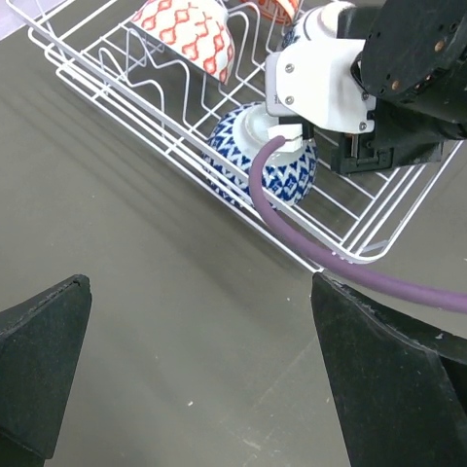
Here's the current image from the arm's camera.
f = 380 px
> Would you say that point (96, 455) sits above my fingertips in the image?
no
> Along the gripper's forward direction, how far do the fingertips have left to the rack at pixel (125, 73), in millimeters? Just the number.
358
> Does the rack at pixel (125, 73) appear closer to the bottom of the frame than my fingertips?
no
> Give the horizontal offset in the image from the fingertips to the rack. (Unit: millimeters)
left: 89
